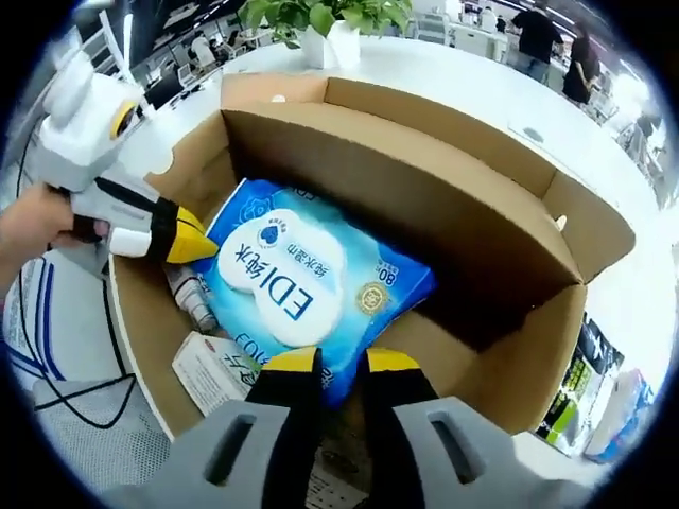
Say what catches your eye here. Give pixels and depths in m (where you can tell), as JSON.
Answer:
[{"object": "potted plant", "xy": [331, 19]}, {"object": "brown cardboard shoe box", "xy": [510, 213], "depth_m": 0.071}, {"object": "barcode", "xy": [212, 373], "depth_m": 0.081}, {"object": "small tube", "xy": [193, 297], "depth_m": 0.144}]

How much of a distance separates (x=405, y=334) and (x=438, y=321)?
0.079 feet

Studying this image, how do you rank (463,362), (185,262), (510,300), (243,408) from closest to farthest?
1. (243,408)
2. (510,300)
3. (463,362)
4. (185,262)

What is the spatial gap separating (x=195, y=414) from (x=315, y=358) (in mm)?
71

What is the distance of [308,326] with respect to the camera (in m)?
0.117

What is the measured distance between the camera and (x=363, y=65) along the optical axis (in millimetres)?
390

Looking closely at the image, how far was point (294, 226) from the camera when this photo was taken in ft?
0.494

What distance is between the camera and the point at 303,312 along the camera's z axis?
0.121m

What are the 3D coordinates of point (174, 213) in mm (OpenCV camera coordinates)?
(-129, -29, 139)

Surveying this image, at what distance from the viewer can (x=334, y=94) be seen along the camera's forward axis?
0.798 feet

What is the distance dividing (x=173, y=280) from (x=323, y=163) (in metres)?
0.154

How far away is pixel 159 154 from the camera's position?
0.372 metres

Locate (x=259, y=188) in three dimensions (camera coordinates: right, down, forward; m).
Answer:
(-0.069, -0.054, 0.178)

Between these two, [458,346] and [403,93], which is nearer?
[458,346]

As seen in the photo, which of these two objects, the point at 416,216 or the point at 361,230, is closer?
the point at 416,216

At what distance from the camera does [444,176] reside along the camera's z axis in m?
0.082

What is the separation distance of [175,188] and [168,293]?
100 millimetres

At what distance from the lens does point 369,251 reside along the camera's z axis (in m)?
0.127
